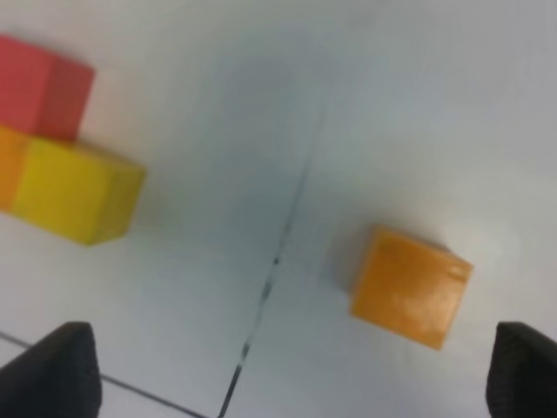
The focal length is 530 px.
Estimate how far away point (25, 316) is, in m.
0.31
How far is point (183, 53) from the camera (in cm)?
27.9
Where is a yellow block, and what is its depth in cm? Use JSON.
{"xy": [78, 192], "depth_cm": 24.2}
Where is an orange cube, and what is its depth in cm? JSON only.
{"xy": [412, 282], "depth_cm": 23.7}
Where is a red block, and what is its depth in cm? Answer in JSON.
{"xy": [45, 87], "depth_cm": 24.9}
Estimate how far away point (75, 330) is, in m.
0.12
